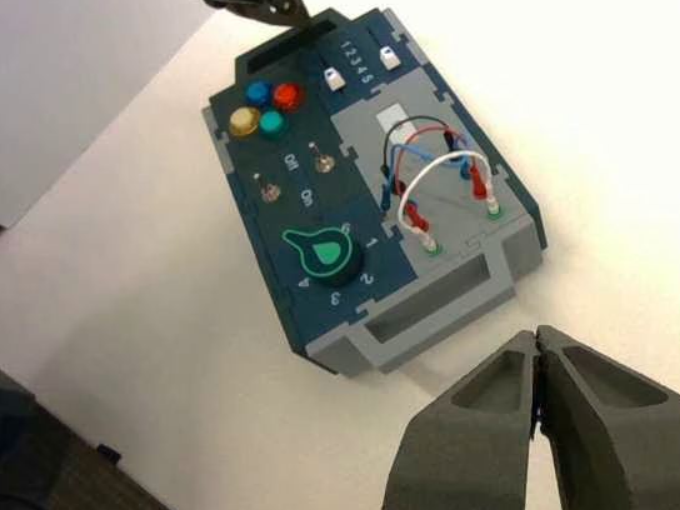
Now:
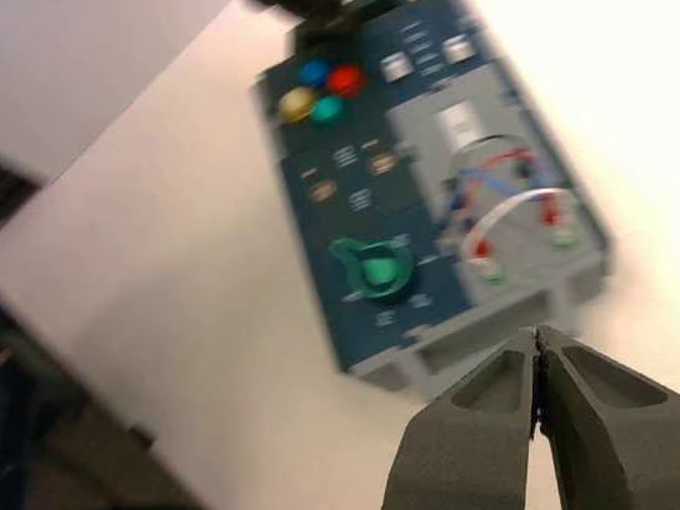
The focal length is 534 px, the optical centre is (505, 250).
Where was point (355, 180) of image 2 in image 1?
[303, 180]
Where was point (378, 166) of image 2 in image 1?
[321, 166]
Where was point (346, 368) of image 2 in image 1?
[302, 347]
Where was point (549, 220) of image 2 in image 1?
[479, 194]
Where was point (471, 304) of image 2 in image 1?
[414, 276]
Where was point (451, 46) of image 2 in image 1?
[384, 56]
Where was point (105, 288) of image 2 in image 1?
[70, 315]
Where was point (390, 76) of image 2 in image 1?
[329, 88]
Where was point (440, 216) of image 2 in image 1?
[381, 201]
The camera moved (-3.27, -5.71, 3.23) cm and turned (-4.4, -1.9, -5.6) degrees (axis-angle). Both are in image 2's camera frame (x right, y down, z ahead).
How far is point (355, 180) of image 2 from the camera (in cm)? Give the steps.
Match in image 1: (303, 180)
Lens distortion: small
Corrected for the turn = (303, 180) rotated by (4.4, 1.9, 5.6) degrees = (330, 120)
Parallax in y = 120 - 180 = -60 px
Pixels from centre = 120 - 250 = -130 px
Depth = (focal length * move down - pixels from centre * move ahead) / parallax = (534 * (-5.71) - (-130) * 3.23) / (-60) = (-3049.14 - (-419.9)) / (-60) = -2629.24 / (-60) = 43.8 cm
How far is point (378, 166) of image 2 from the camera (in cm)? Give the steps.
Match in image 1: (321, 166)
Lens distortion: small
Corrected for the turn = (321, 166) rotated by (4.4, 1.9, 5.6) degrees = (349, 108)
Parallax in y = 108 - 166 = -58 px
Pixels from centre = 108 - 250 = -142 px
Depth = (focal length * move down - pixels from centre * move ahead) / parallax = (534 * (-5.71) - (-142) * 3.23) / (-58) = (-3049.14 - (-458.66)) / (-58) = -2590.48 / (-58) = 44.7 cm
